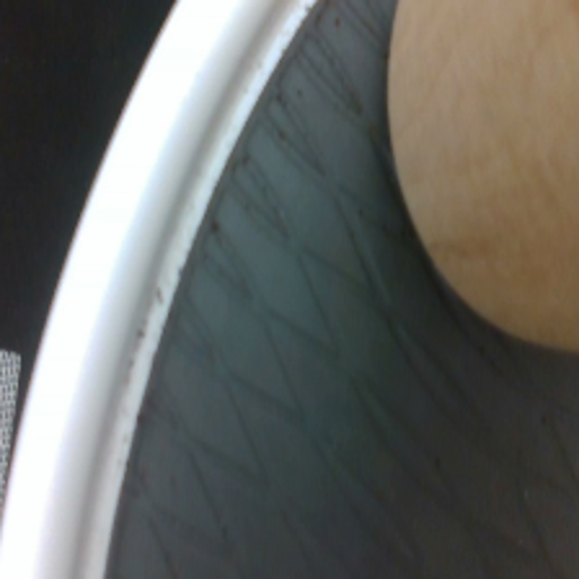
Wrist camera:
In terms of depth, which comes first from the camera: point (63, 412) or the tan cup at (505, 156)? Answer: the tan cup at (505, 156)
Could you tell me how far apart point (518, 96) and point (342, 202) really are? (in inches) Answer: 2.2 in
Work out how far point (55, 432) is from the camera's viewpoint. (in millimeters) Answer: 104 mm
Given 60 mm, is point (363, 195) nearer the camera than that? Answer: no
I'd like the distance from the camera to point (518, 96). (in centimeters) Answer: 6.2 cm
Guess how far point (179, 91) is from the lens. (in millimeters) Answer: 106 mm
